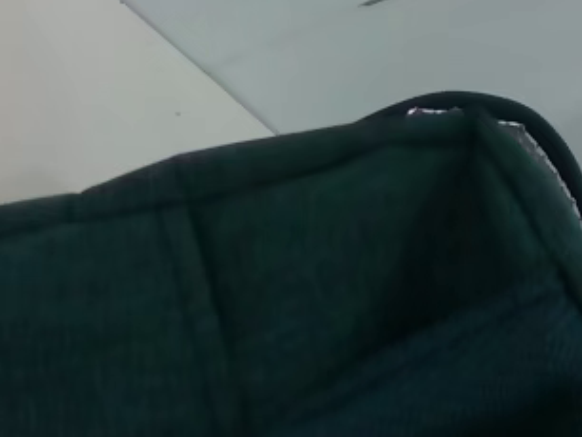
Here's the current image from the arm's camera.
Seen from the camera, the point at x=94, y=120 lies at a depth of forty-eight centimetres.
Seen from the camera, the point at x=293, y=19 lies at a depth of sixty-two centimetres.
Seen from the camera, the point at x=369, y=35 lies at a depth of sixty-five centimetres.
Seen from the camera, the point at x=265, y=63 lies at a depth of sixty-six centimetres.
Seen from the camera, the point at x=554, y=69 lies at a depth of seventy-five centimetres.
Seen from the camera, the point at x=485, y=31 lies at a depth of sixty-eight centimetres.
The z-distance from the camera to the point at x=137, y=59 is fifty-six centimetres.
